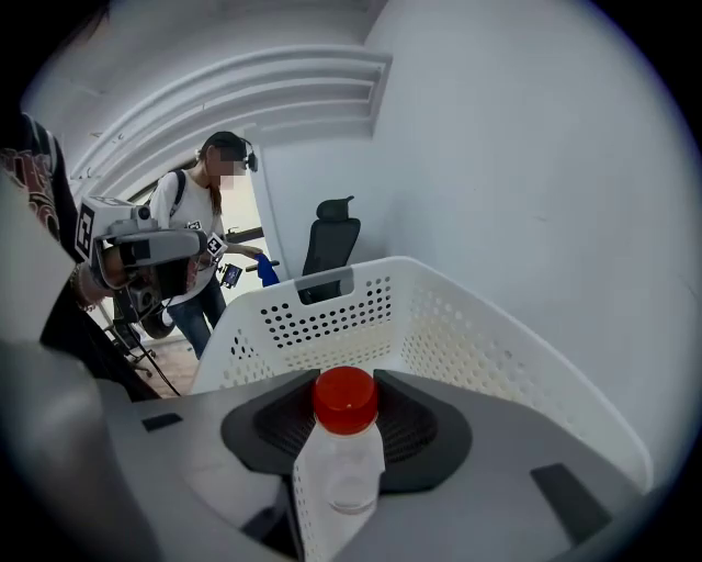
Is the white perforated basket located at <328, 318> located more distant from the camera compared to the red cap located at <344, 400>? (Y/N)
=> Y.
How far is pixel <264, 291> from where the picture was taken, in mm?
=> 200
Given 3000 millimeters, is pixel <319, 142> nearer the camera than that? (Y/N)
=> Y.
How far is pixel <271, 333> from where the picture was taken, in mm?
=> 222
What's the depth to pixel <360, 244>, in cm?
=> 158.5
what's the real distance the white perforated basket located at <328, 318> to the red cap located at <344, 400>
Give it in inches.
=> 6.6
